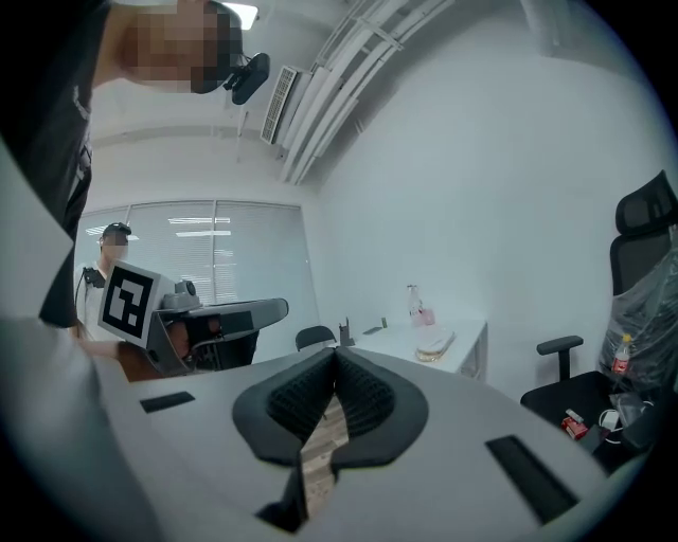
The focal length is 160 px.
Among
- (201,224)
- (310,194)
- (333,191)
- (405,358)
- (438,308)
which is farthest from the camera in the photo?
(310,194)

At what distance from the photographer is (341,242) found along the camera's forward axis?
1.823 meters

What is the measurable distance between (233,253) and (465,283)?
2025mm

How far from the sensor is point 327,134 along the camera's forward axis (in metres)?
1.443

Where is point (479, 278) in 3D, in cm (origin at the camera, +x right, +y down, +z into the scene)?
(80.1, 5.7, 72.5)

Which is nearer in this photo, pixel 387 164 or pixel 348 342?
pixel 348 342

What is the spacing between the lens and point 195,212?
1397 millimetres

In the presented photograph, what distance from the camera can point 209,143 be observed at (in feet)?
5.133

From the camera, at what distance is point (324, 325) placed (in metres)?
1.800

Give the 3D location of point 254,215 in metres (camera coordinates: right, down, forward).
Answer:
(-0.985, -0.642, 1.749)

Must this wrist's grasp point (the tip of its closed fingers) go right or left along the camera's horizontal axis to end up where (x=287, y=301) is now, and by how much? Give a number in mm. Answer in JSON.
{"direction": "left", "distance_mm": 539}

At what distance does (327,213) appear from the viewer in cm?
204.5

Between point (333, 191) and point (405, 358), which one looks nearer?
point (405, 358)

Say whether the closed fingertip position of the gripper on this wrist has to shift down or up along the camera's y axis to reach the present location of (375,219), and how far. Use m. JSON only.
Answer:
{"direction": "up", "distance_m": 0.491}

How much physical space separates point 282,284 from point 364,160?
61.76 inches

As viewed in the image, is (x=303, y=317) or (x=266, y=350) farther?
(x=303, y=317)

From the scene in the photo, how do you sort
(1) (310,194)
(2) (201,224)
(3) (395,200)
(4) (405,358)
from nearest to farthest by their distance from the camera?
(4) (405,358) → (3) (395,200) → (2) (201,224) → (1) (310,194)

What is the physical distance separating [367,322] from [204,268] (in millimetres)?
1739

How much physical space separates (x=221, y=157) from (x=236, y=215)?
3.257 ft

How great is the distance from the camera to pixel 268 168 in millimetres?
1960

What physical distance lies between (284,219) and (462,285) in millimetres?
1945

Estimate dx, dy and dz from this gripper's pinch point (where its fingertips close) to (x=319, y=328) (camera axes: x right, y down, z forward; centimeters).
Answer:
(-19.2, 63.0, 164.4)

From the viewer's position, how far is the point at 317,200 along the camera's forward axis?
2224 mm

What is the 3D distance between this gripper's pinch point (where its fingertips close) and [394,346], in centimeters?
81.1

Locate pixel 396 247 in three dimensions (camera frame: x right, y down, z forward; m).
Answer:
(0.470, -0.170, 1.207)

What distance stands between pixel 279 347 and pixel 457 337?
62.14 inches

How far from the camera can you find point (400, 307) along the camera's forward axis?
1199mm
